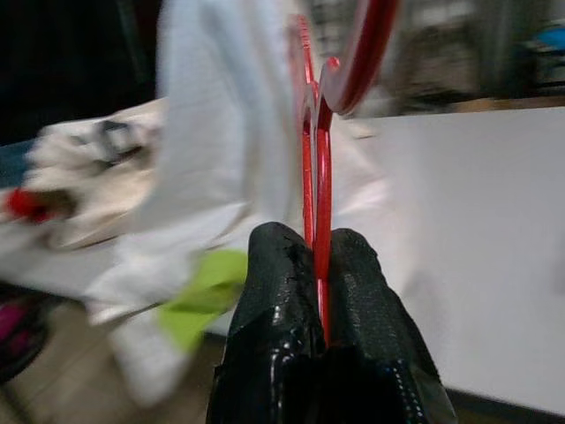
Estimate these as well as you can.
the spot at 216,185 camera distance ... 307 mm
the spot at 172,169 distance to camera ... 305 mm
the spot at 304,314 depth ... 61 mm
